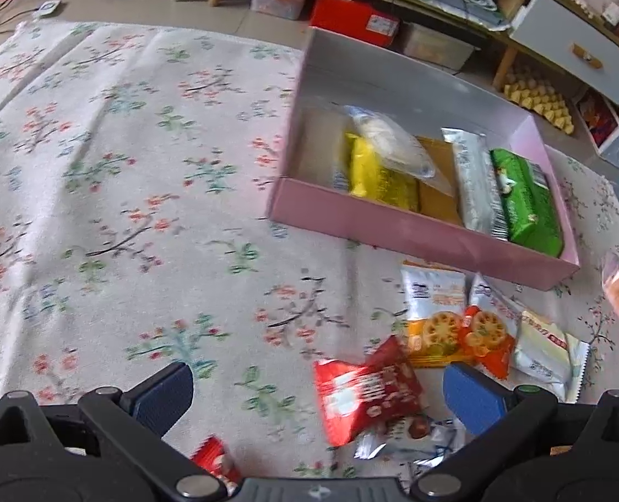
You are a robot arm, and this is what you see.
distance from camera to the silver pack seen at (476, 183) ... 30.2 centimetres
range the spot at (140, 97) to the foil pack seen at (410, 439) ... 31.0 centimetres
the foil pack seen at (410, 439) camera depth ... 20.3 centimetres
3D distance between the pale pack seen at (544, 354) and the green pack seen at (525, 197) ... 12.4 centimetres
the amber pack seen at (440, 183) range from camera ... 25.2 centimetres
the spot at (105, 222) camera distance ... 23.4 centimetres
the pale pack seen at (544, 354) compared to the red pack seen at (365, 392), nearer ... the red pack
